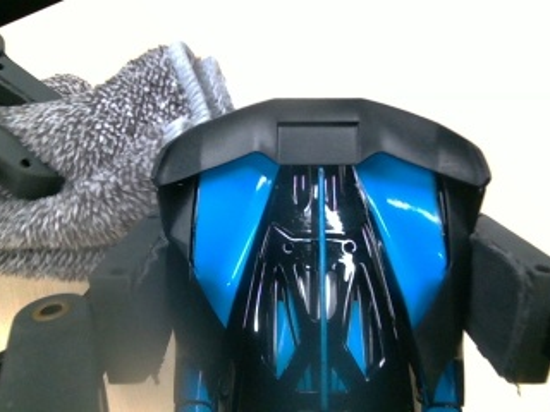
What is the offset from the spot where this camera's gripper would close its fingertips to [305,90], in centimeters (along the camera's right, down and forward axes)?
(1.5, -9.8, 18.4)

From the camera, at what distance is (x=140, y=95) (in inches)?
4.58

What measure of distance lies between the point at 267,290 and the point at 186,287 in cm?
1.6

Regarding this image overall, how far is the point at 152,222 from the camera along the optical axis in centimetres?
8.4

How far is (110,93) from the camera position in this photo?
11.5 cm

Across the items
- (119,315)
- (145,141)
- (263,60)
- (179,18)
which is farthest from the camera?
(179,18)

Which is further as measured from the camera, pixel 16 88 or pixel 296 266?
pixel 16 88

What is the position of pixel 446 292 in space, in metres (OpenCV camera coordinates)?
(0.032, 0.016, 0.069)

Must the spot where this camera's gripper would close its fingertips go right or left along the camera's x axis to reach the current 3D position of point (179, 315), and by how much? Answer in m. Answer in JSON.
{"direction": "left", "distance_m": 0.028}

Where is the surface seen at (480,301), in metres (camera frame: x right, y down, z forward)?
(0.039, 0.018, 0.071)

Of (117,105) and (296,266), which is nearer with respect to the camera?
(296,266)

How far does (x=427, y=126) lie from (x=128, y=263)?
0.200 feet

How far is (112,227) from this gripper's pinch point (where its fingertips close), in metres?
0.060

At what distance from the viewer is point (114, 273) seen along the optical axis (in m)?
0.061

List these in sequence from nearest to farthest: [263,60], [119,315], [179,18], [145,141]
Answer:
[119,315], [145,141], [263,60], [179,18]

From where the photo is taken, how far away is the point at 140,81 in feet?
0.382

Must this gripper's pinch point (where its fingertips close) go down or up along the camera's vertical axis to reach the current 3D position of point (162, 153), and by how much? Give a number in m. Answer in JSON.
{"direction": "up", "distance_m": 0.017}

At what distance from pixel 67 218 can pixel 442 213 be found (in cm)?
10.7

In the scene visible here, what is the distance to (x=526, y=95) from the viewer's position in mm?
267

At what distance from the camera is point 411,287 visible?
69mm

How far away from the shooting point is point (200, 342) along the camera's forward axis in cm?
7.1

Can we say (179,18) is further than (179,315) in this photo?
Yes

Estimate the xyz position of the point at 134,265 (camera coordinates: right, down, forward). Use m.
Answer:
(-0.024, 0.010, 0.064)

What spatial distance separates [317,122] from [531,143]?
0.775 feet

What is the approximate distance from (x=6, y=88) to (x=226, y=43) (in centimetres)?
24.7

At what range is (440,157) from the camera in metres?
0.071

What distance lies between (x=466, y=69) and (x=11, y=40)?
44.7cm
